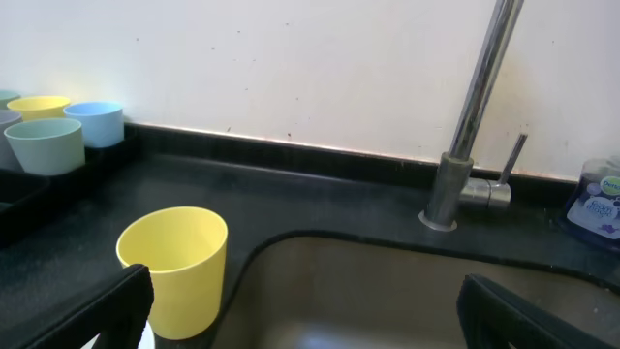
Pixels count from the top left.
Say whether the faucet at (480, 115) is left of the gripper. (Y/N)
N
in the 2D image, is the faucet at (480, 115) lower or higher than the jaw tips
higher
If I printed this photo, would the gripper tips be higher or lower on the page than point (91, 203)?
lower
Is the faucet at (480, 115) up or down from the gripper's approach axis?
down
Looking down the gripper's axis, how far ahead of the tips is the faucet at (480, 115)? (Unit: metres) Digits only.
0.266
